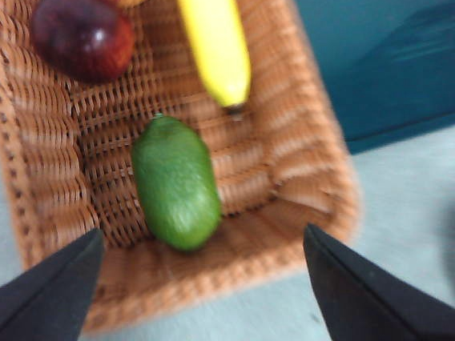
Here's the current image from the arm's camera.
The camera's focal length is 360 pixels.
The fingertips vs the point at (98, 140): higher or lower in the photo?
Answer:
lower
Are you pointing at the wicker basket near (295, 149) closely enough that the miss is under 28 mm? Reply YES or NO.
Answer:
NO
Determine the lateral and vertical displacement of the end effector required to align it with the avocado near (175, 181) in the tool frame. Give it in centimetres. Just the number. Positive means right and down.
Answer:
[-1.8, 2.1]
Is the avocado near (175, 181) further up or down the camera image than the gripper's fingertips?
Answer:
up
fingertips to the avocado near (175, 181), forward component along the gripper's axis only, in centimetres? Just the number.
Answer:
8.6
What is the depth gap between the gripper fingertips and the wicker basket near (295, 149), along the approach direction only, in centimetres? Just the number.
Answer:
12.6
